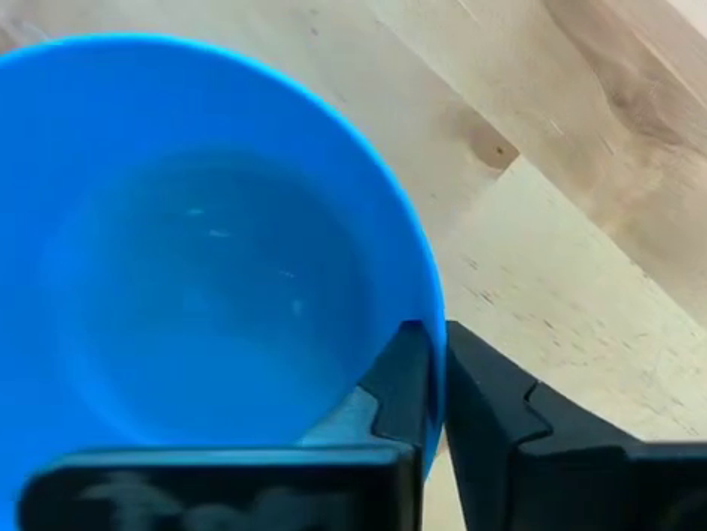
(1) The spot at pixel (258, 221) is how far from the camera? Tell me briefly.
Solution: 13.4 cm, roughly.
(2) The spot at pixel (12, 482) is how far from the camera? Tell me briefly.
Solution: 11.6 cm, roughly.
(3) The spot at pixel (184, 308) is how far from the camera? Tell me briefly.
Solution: 14.1 cm, roughly.
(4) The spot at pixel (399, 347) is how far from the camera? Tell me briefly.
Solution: 8.9 cm, roughly.
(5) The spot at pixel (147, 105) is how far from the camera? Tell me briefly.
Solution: 10.9 cm, roughly.
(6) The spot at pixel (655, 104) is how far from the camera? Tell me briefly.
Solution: 12.8 cm, roughly.
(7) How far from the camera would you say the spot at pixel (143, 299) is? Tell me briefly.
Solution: Depth: 14.1 cm.
